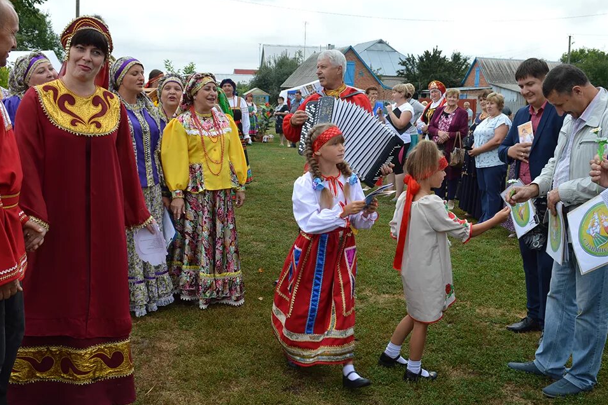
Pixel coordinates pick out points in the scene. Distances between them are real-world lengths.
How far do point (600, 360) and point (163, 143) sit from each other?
423 centimetres

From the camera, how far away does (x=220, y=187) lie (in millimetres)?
5653

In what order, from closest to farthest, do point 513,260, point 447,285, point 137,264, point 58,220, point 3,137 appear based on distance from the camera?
point 3,137 < point 58,220 < point 447,285 < point 137,264 < point 513,260

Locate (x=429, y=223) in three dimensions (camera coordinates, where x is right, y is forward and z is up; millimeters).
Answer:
(916, 4029, -153)

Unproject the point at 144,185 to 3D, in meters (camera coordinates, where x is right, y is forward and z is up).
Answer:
(-1.54, 5.42, 0.16)

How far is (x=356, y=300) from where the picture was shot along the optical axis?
5.88m

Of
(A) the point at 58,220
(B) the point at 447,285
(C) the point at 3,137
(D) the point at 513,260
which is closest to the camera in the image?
(C) the point at 3,137

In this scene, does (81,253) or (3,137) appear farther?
(81,253)

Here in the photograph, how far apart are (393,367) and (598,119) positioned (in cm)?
235

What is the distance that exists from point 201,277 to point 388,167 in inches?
93.1

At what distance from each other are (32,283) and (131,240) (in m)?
1.89

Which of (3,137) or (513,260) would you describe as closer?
(3,137)

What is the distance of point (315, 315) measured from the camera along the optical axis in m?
4.09

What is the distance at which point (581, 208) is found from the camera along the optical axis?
3.28m

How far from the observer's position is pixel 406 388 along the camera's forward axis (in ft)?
13.2

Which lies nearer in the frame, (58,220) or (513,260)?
(58,220)

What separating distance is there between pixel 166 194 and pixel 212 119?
0.92 metres

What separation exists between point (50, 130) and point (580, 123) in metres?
3.43

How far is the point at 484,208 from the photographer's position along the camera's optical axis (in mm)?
9152

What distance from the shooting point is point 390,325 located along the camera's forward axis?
5.22 m

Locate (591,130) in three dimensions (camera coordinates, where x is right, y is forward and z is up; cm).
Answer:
(189, 363, 47)

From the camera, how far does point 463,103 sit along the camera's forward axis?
17844 mm

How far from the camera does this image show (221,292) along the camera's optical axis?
573 cm
